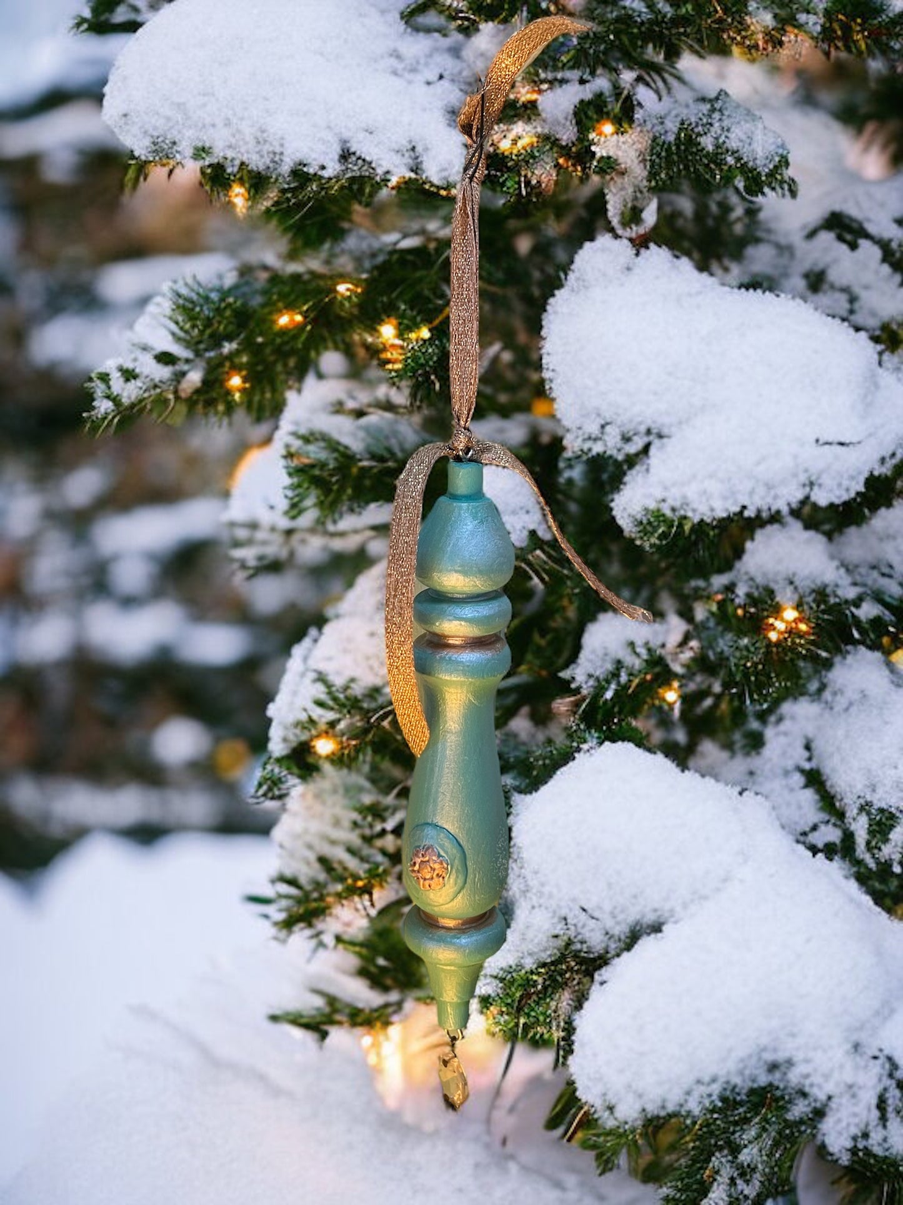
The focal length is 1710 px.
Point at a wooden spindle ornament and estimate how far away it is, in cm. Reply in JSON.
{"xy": [460, 745], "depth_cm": 45.2}
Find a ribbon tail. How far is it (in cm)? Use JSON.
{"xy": [405, 593], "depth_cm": 44.1}
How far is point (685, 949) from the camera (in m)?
0.46
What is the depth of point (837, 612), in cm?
51.9
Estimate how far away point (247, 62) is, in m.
0.47
